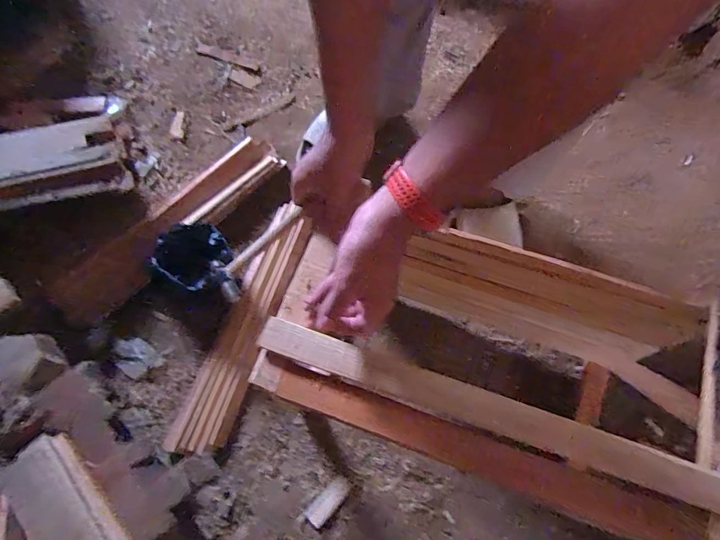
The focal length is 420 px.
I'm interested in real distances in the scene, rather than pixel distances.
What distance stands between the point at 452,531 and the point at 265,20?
1237 millimetres

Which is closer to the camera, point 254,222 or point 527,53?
point 527,53

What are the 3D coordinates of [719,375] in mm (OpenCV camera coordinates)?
(395, 116, 456)

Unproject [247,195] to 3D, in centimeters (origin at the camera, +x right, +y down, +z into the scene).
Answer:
(-24.3, -16.1, 89.8)

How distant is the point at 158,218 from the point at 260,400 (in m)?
0.43

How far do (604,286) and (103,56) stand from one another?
1319 millimetres

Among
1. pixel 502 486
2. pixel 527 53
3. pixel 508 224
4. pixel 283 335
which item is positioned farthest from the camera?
pixel 508 224

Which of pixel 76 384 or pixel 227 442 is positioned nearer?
pixel 76 384

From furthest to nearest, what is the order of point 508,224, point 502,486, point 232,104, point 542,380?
point 232,104
point 508,224
point 542,380
point 502,486

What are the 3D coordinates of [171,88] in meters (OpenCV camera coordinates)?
(-0.470, -0.453, 1.036)

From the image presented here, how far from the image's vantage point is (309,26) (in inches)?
42.49

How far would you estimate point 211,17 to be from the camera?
3.602ft

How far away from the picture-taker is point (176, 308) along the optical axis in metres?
0.85

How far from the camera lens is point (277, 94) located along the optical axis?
3.324 feet

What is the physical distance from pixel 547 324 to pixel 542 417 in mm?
183

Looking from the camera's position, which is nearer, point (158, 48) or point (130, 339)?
point (130, 339)

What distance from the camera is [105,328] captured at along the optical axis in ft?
2.55

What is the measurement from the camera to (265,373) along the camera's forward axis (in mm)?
473

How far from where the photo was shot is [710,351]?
1.558ft

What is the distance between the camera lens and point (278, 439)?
750 millimetres

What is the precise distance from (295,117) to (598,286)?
2.509ft

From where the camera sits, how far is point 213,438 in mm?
727

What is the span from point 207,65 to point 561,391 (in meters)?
1.10
